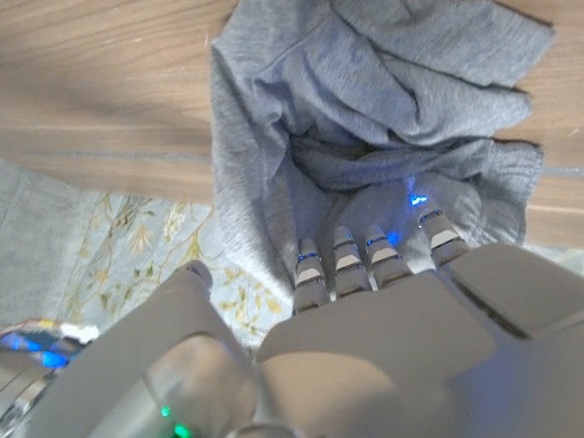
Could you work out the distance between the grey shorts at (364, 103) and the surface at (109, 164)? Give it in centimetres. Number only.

62.4

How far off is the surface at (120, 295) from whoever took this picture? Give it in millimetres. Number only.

840

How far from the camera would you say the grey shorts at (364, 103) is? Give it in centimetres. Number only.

17.6

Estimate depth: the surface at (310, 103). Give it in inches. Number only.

7.4

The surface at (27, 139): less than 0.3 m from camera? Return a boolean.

False

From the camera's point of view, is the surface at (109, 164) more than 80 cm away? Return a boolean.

False

